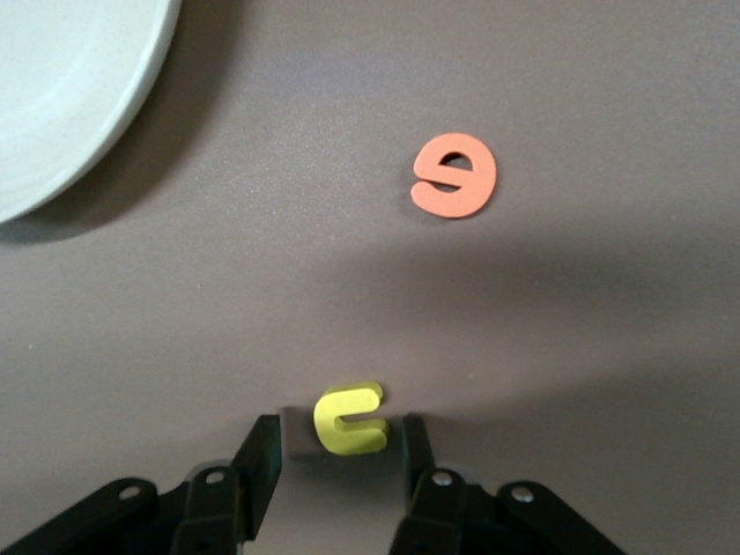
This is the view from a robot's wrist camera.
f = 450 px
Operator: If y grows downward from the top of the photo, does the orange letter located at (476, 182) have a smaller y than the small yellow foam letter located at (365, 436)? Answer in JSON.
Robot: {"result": "yes"}
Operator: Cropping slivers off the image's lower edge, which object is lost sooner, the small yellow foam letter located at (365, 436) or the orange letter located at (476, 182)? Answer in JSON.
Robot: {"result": "the small yellow foam letter"}
